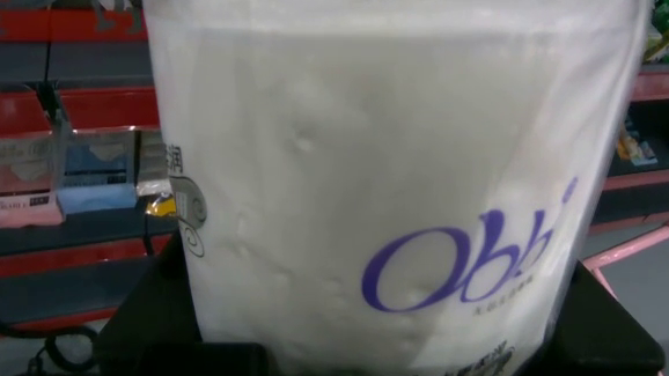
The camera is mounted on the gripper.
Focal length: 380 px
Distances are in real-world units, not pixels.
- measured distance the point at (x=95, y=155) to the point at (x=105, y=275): 46.4 cm
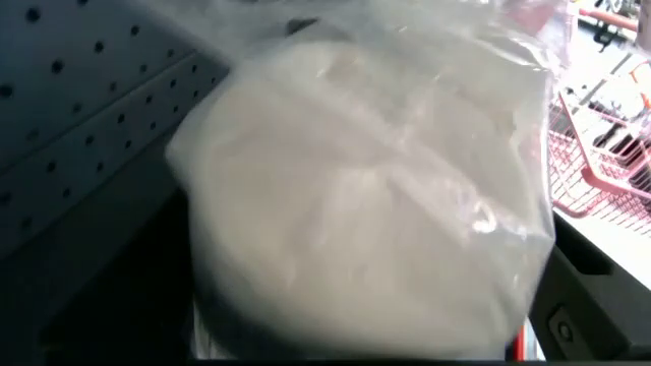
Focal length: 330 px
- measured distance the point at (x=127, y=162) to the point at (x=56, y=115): 6.8 cm
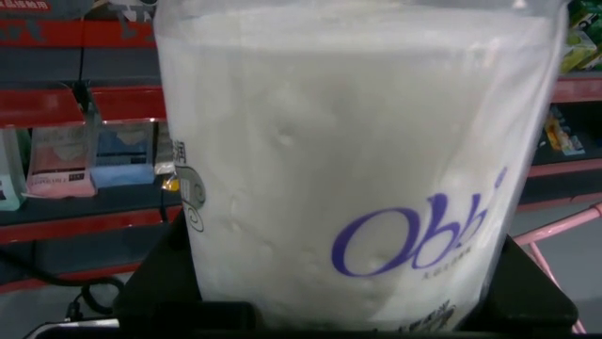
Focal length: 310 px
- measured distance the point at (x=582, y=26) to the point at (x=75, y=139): 92.2 cm
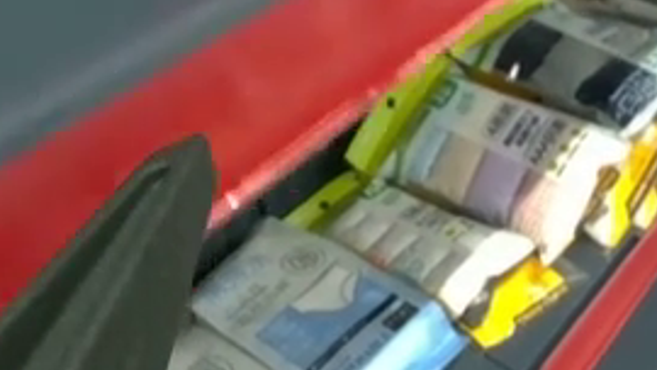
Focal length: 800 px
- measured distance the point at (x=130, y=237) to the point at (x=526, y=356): 56.1 cm
